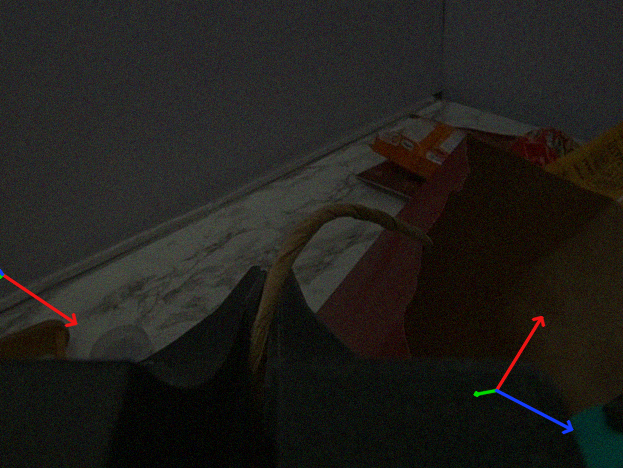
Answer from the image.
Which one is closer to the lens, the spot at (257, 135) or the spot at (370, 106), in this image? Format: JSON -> {"answer": "spot at (257, 135)"}
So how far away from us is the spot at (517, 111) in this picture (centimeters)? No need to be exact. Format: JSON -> {"answer_cm": 90}
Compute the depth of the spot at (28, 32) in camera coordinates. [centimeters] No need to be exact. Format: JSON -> {"answer_cm": 52}
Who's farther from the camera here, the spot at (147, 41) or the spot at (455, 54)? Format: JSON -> {"answer": "spot at (455, 54)"}
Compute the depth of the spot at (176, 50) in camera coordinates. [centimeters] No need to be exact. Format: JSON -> {"answer_cm": 64}
